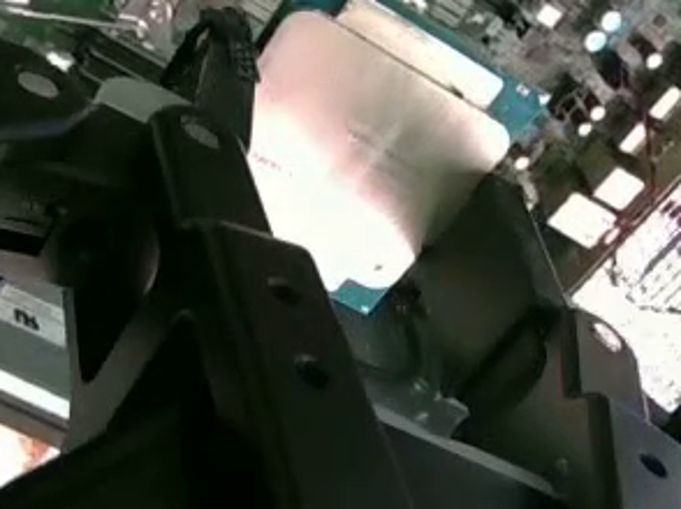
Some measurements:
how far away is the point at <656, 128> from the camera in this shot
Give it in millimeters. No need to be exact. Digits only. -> 365
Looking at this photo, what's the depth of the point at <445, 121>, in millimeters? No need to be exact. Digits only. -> 151
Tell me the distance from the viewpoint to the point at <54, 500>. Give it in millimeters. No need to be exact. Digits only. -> 68
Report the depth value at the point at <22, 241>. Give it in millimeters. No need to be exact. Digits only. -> 106
